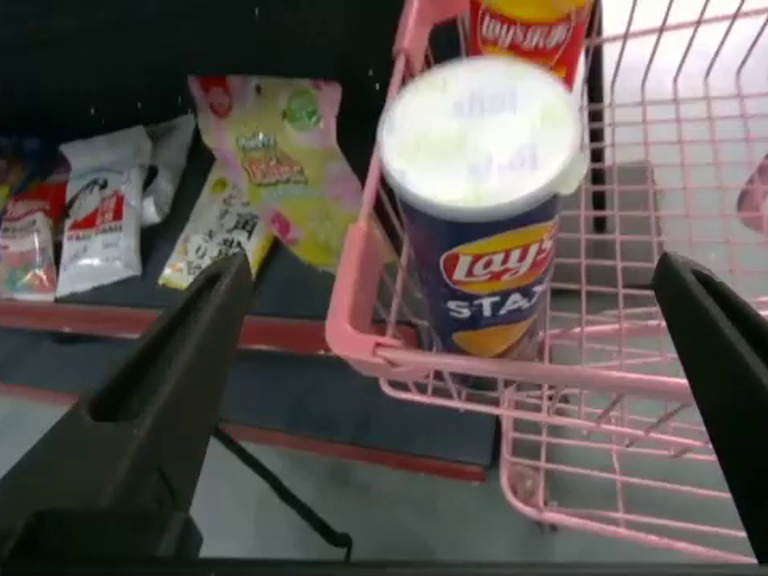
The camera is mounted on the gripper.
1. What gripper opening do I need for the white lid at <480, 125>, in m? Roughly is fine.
Probably around 0.07m.
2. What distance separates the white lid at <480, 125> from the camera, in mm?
Depth: 183mm.
